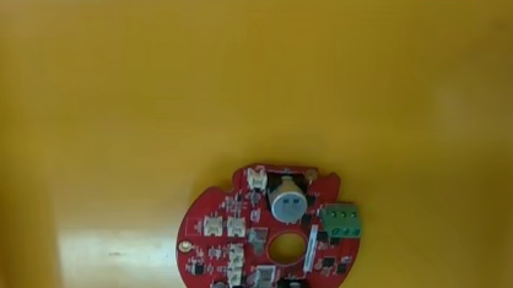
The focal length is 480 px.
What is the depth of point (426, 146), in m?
0.229
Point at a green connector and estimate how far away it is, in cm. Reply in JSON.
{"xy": [340, 221], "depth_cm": 22.8}
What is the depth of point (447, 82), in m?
0.218
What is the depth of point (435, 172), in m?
0.234
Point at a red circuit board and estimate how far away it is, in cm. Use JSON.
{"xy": [233, 240], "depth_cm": 23.0}
